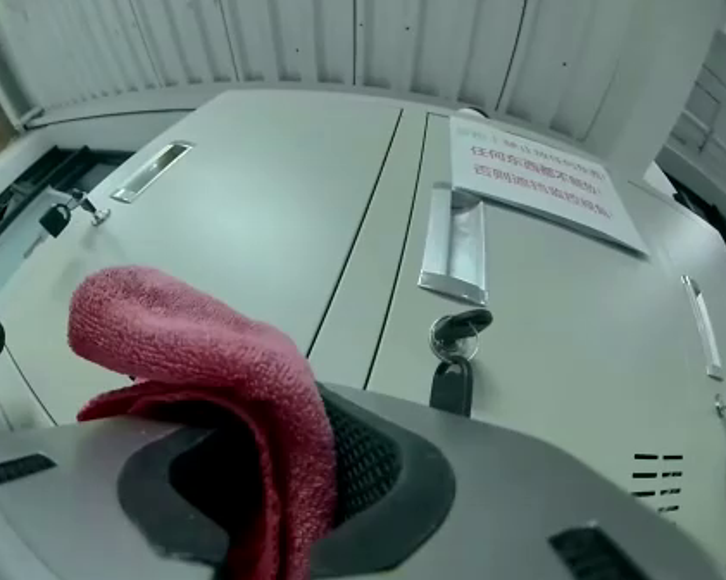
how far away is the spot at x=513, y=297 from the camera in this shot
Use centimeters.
16
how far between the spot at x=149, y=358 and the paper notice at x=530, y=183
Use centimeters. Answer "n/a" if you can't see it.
30
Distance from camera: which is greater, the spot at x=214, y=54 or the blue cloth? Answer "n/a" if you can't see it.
n/a
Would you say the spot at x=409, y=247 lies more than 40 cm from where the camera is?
No.
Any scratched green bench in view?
No.
